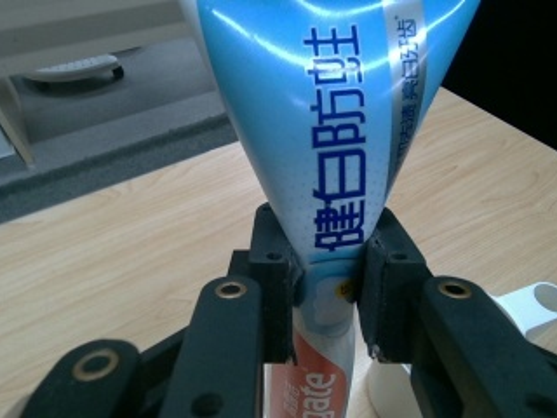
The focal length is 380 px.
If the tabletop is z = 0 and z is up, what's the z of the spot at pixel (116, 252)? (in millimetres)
It's 0 millimetres up.
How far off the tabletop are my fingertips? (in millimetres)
The drop is 210 millimetres.
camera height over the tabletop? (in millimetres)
The camera is at 298 millimetres.
